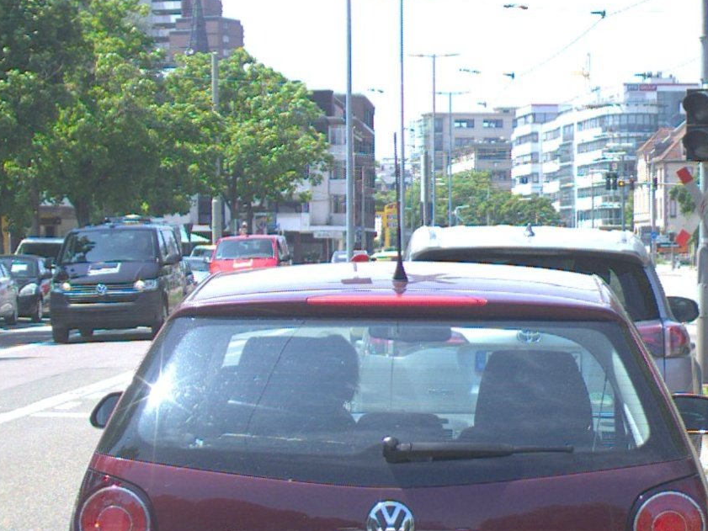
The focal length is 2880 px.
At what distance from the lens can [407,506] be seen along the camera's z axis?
20.6ft

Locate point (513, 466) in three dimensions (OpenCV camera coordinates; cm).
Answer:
(35, 44, 630)

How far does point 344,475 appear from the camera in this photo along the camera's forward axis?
20.9 ft

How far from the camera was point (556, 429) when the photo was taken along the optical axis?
21.9 ft

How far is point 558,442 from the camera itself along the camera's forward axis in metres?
6.64

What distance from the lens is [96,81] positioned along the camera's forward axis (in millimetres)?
79190

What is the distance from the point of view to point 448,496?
629 cm

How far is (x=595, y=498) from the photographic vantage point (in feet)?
20.6

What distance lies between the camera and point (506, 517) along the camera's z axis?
246 inches

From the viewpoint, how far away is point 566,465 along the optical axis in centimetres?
741
